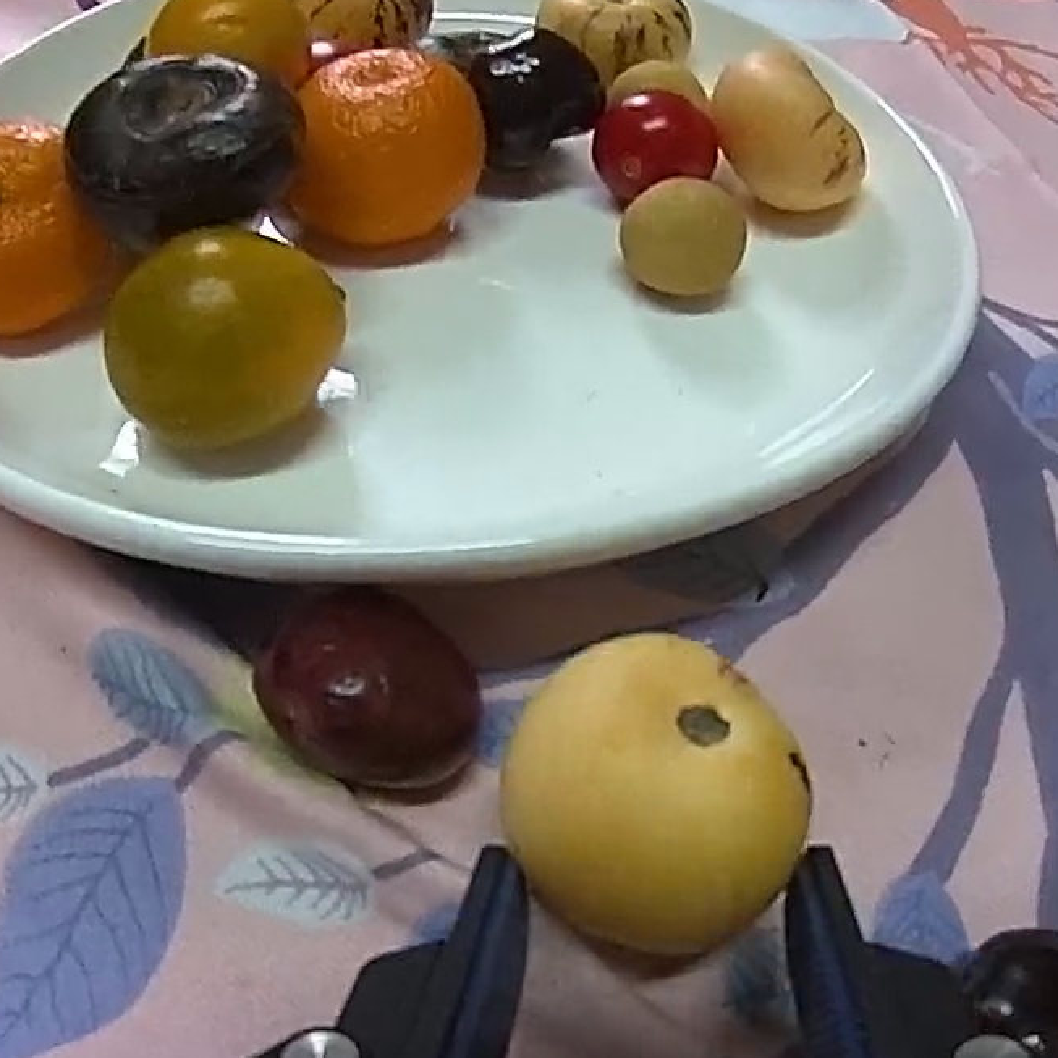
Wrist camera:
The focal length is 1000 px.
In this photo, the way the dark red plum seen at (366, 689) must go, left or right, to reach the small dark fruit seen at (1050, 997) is right.
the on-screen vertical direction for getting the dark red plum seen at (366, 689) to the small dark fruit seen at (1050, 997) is down
